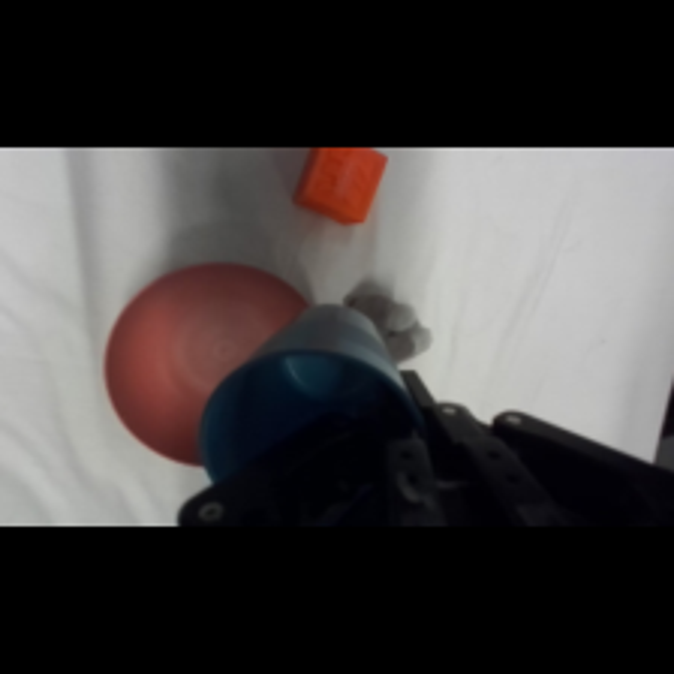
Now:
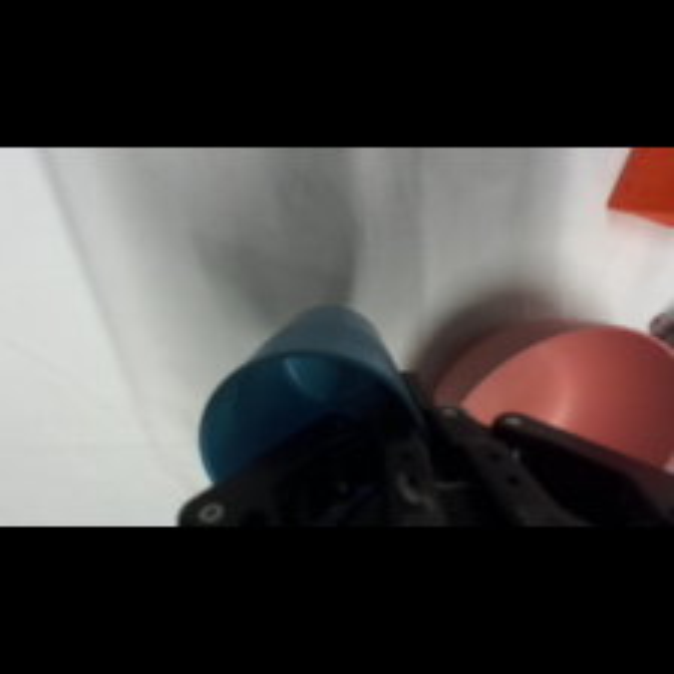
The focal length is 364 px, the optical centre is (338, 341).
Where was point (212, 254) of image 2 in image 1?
out of view
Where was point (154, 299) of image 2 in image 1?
out of view
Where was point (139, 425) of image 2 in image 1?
out of view
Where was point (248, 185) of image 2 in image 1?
out of view
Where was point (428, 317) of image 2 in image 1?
[151, 259]
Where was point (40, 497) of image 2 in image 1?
out of view
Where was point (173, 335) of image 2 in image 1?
out of view
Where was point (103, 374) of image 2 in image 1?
out of view
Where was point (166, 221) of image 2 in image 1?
out of view
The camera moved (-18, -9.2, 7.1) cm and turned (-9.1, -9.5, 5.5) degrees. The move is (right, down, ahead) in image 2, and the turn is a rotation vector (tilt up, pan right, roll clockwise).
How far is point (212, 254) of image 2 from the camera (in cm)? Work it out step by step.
In image 1: out of view, so can't triangulate
Depth by eye ≈ 21.7 cm
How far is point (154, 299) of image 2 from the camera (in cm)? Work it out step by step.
In image 1: out of view, so can't triangulate
Depth by eye ≈ 22.2 cm
